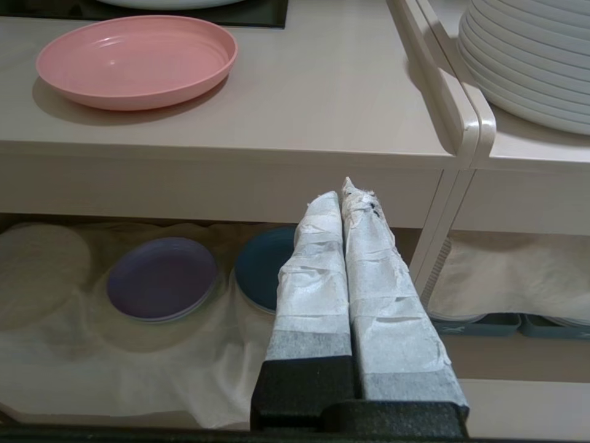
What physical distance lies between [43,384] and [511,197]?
0.852 meters

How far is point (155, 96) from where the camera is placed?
35.8 centimetres

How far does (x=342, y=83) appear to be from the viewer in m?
0.423

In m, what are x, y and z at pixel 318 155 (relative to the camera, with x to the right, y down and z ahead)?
(0.021, -0.057, 0.344)

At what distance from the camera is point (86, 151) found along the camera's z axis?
0.348 meters

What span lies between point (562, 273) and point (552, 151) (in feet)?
1.184

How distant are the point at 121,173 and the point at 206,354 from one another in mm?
404

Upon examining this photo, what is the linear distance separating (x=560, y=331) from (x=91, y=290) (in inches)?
35.05

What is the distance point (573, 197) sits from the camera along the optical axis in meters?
0.373

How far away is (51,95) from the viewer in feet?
1.299

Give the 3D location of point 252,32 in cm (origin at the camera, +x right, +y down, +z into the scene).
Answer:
(-5.5, -24.4, 51.4)

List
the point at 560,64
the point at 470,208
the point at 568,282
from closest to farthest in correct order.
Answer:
the point at 560,64
the point at 470,208
the point at 568,282

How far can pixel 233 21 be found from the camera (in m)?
0.527

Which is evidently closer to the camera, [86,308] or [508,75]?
[508,75]

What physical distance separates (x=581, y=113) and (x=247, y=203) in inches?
12.42

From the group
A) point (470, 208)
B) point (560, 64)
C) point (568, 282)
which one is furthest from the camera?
point (568, 282)

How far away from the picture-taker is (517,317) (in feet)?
2.383

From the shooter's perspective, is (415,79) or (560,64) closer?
(560,64)

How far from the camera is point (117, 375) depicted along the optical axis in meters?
0.679

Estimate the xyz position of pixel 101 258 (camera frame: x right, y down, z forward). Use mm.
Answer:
(-382, 73, 797)

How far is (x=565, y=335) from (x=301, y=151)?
72.1 cm

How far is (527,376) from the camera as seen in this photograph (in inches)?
27.71

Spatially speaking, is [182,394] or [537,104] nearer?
[537,104]
